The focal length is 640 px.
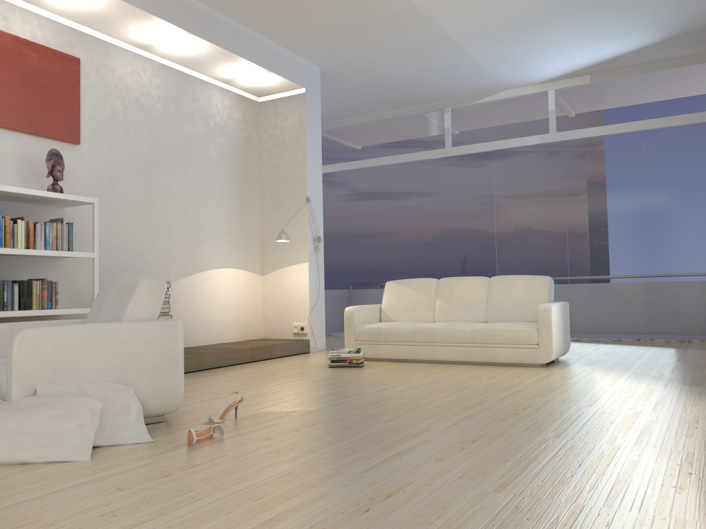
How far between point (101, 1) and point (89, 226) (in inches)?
77.3

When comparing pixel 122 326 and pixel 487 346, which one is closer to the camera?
pixel 122 326

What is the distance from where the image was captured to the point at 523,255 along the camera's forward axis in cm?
899

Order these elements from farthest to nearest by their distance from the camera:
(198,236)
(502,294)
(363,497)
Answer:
(198,236)
(502,294)
(363,497)

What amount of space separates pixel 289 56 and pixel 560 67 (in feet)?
11.6

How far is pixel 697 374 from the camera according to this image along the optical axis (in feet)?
16.8

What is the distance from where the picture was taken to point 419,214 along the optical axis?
14586 millimetres

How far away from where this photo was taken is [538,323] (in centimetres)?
574

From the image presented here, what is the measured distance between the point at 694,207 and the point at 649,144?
38.7 inches

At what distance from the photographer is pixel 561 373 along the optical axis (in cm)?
532

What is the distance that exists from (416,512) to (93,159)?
4.99 m

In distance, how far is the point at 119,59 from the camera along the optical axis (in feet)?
20.4

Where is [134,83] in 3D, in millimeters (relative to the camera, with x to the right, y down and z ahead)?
(-2195, -1821, 6359)

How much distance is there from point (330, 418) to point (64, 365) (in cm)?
143

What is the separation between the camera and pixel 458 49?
7574 mm

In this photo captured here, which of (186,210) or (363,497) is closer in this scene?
(363,497)

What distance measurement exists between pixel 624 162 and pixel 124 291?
6957mm

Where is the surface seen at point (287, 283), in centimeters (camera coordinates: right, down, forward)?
(-80, 24, 782)

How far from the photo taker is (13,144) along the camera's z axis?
5222 mm

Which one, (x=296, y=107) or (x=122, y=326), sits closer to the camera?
(x=122, y=326)

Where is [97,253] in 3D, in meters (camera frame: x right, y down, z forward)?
(-2.16, -0.09, 5.35)

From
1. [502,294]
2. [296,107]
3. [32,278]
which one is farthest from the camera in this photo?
[296,107]

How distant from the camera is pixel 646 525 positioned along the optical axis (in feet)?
6.20
